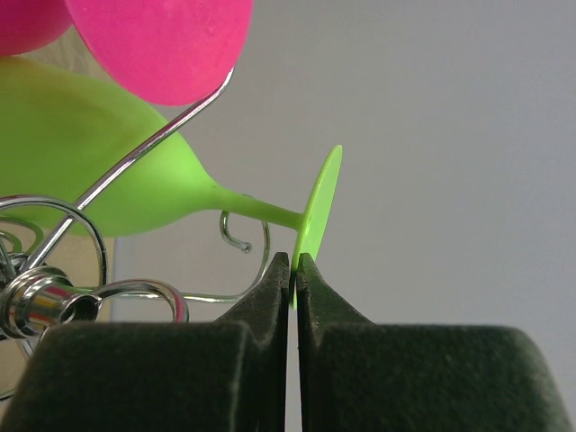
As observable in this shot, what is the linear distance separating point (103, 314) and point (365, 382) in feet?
2.017

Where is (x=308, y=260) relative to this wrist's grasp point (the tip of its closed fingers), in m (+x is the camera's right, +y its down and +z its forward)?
(0.007, -0.001, -0.016)

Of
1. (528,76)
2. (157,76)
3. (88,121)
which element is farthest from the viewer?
(528,76)

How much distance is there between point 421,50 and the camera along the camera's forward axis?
405mm

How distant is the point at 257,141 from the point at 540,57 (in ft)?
1.097

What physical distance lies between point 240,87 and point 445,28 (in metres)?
0.259

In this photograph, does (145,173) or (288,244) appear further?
(288,244)

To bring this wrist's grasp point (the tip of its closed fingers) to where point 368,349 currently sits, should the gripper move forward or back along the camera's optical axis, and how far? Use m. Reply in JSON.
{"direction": "back", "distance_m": 0.117}

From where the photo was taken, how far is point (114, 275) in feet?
1.808

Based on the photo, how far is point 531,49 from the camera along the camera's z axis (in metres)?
0.373

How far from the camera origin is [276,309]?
88 mm

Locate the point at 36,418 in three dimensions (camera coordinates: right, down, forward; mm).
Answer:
(-22, 17, 29)

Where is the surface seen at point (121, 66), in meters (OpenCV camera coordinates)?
(-0.048, -0.043, 0.096)

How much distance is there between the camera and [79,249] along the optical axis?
47.6 centimetres

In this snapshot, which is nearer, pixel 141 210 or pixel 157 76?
pixel 157 76

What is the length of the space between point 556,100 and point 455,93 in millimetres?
101

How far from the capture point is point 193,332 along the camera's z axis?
34 mm

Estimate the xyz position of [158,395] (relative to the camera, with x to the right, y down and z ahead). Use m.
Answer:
(-0.012, 0.015, 0.030)

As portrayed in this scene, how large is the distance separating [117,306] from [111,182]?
0.496m

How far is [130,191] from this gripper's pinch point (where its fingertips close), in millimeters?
75

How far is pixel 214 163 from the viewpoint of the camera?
1.622ft

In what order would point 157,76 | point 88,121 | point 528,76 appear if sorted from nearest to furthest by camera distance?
1. point 157,76
2. point 88,121
3. point 528,76

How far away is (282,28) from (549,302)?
45.6cm

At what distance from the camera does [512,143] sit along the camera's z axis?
0.386m

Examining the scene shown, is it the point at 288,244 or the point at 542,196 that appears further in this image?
the point at 288,244

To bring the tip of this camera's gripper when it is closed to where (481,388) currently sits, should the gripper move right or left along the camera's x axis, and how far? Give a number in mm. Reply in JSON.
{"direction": "right", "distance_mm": 17}

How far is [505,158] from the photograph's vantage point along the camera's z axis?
1.276 feet
